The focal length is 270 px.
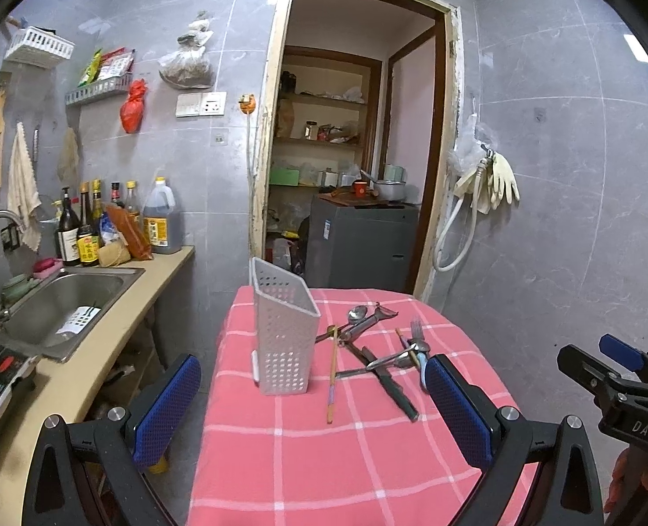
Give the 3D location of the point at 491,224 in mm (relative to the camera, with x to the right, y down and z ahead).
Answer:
(627, -154, 864)

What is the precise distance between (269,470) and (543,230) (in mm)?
899

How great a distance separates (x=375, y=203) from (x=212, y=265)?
879mm

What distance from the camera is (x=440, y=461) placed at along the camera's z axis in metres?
0.24

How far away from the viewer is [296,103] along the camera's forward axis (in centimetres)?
195.5

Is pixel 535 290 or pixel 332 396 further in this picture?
pixel 535 290

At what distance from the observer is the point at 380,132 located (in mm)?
1943

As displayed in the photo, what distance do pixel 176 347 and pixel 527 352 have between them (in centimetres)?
133.2

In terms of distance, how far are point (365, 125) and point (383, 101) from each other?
268 mm

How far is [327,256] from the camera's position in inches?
56.41

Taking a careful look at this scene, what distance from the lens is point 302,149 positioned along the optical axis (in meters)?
2.10

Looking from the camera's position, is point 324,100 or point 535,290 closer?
point 535,290

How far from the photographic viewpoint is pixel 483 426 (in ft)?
0.20

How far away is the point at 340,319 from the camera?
0.54 metres

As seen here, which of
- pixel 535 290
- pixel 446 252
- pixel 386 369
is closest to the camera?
pixel 386 369

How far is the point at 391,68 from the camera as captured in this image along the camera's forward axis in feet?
5.54

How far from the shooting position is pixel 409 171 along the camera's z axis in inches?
61.66

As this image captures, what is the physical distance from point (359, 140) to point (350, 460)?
7.391 feet

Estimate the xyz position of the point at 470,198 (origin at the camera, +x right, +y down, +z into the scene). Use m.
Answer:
(0.566, -0.256, 0.913)

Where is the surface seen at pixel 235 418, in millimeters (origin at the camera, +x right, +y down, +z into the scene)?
(-111, 195, 288)

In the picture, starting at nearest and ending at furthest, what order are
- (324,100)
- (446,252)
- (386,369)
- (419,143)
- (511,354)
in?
(386,369) < (511,354) < (446,252) < (419,143) < (324,100)

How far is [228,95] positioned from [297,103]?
4.786 ft
